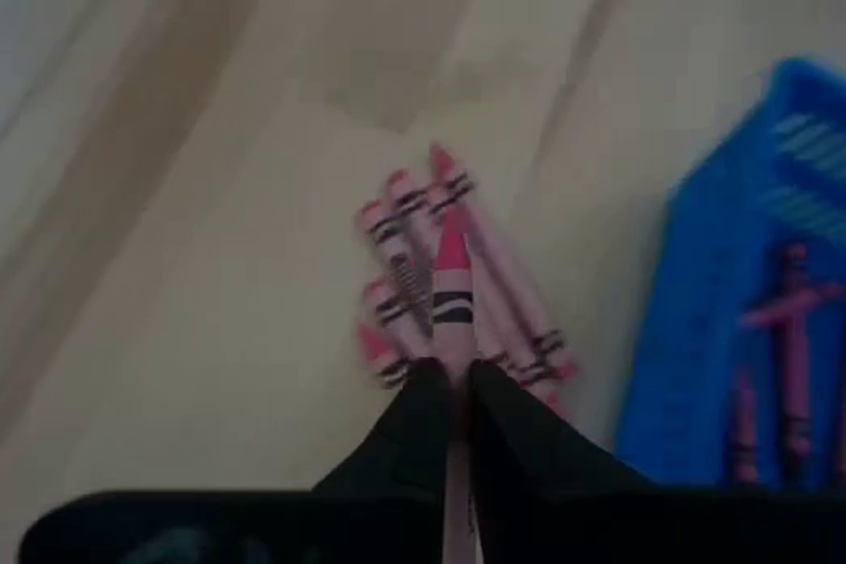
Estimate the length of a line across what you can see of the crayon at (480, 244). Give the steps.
Physical span ≈ 8.8 cm
Edges: (431, 159), (559, 379)
Apparent span = √((559 − 431)² + (379 − 159)²) = 255 px
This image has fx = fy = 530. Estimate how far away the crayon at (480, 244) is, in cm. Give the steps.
Depth = focal length × physical span ÷ apparent span = 530 × 8.8 ÷ 255 = 18.3 cm
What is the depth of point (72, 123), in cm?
17.1
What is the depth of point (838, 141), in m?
0.166
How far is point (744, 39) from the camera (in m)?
0.230
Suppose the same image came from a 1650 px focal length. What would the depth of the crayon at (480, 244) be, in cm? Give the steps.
Depth = focal length × physical span ÷ apparent span = 1650 × 8.8 ÷ 255 = 56.9 cm
